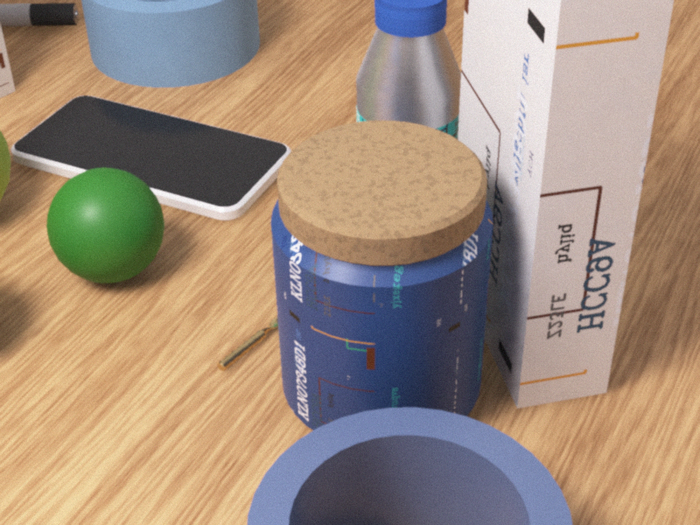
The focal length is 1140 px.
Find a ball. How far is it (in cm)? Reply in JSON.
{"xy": [105, 225], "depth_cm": 49.8}
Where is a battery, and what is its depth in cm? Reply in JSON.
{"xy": [38, 14], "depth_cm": 73.3}
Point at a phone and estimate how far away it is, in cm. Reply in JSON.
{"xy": [156, 154], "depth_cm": 60.4}
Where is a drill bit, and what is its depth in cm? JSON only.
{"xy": [247, 346], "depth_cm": 49.1}
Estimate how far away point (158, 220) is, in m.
0.517
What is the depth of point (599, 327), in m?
0.446
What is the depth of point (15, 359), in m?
0.492
